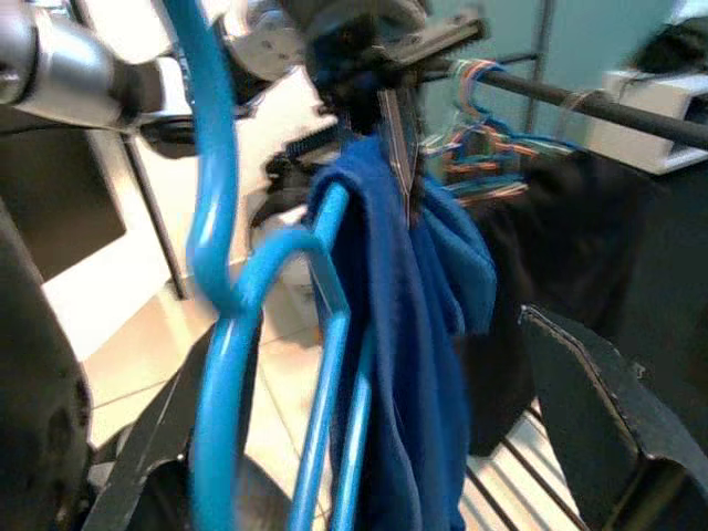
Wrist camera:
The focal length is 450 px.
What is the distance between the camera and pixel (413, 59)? approx. 20.7 cm
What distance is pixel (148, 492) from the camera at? approx. 6.6 cm
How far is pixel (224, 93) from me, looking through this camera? approx. 7.4 cm
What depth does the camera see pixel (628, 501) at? approx. 7.0 cm
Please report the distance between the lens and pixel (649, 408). approx. 7.2 cm
